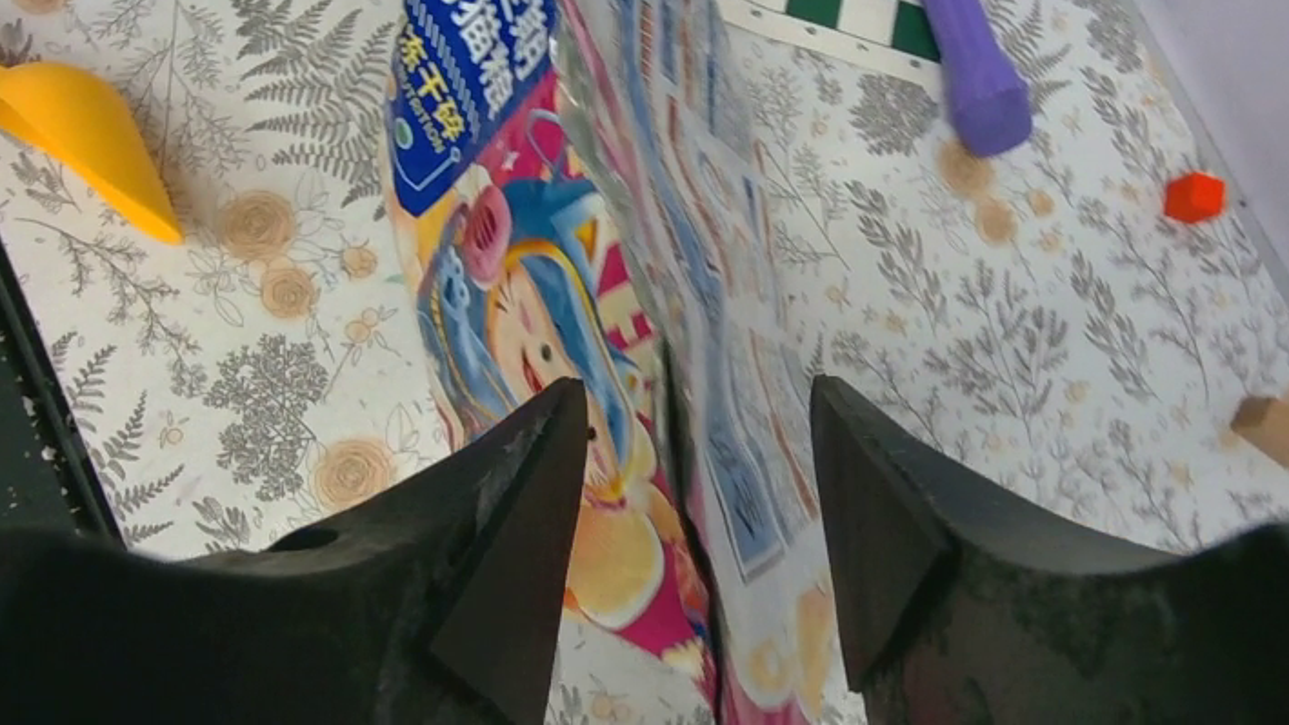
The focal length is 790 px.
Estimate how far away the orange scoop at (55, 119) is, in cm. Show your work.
Physical size ≈ 4.3 cm
Opposite edges: (35, 147), (89, 73)
Size in the image = √((89 − 35)² + (147 − 73)²) = 92 px
Distance = focal length × physical size / size in the image = 790 × 4.3 / 92 = 36.9 cm
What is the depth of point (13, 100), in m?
0.360
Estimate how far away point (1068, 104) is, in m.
0.541
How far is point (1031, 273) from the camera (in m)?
0.512
